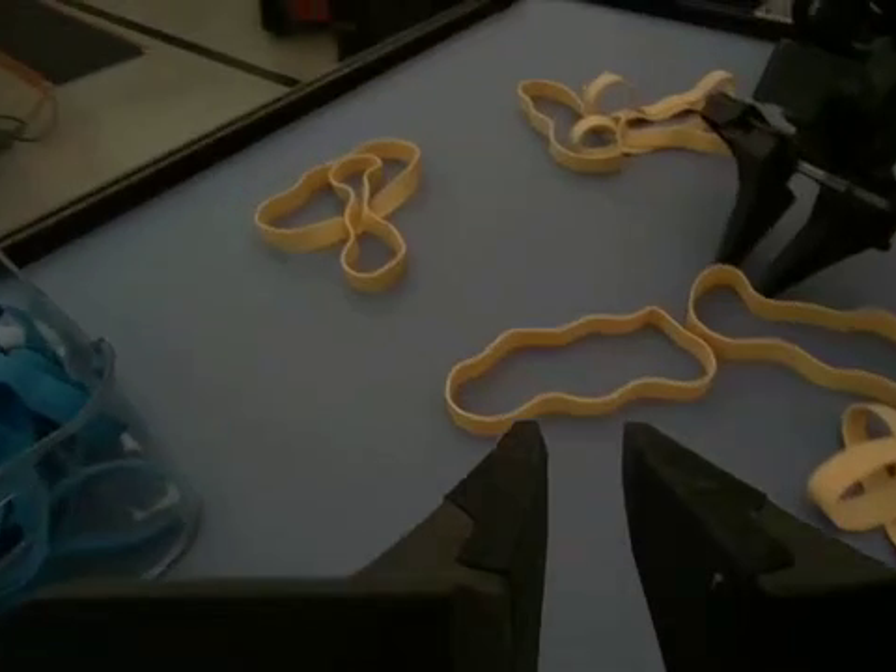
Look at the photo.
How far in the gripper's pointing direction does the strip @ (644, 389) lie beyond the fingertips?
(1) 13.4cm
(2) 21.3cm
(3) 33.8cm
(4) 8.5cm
(2)
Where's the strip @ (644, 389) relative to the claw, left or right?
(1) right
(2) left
(1)
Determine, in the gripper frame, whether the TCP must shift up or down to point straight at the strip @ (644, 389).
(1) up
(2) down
(2)
